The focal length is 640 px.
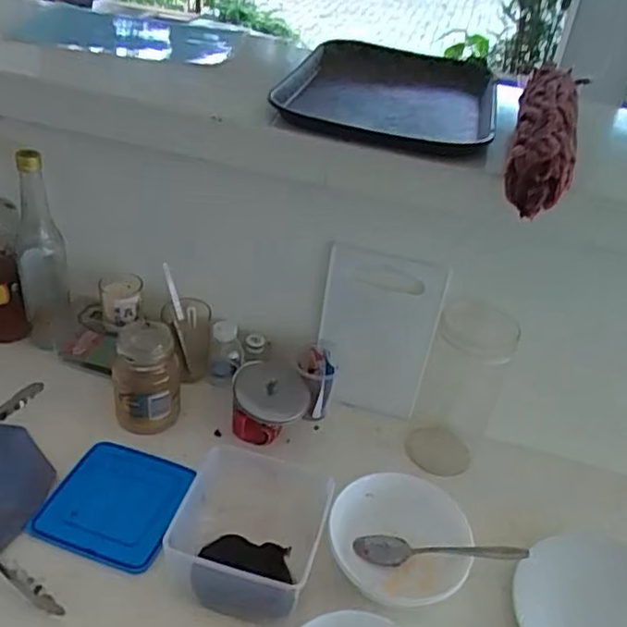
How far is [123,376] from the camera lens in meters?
0.73

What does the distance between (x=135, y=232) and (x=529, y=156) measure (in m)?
0.48

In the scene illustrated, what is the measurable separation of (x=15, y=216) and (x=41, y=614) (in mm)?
474

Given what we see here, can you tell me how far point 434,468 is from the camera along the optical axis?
797 millimetres

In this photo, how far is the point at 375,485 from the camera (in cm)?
69.8

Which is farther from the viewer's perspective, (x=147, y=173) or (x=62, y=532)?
(x=147, y=173)

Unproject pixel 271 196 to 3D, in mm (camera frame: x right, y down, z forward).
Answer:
(-48, -133, 722)

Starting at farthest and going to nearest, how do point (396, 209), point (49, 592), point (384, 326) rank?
point (384, 326)
point (396, 209)
point (49, 592)

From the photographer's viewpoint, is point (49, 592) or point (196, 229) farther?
point (196, 229)

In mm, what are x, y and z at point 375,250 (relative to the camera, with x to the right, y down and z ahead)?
(73, -74, 741)

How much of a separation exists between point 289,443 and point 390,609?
0.24m

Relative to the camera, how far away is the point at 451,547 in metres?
0.65

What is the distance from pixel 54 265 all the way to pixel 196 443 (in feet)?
0.96

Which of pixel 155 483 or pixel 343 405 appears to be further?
pixel 343 405

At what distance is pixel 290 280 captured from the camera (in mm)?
793

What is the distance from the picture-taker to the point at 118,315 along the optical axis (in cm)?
79.7

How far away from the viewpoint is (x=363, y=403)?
84.1 centimetres

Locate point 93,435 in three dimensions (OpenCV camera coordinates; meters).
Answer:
(-0.285, 0.158, 0.824)

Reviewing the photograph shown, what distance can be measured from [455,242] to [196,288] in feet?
1.11

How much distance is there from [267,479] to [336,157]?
0.36 m

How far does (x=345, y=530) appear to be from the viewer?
680mm

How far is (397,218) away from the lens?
710 millimetres

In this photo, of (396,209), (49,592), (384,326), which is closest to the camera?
(49,592)
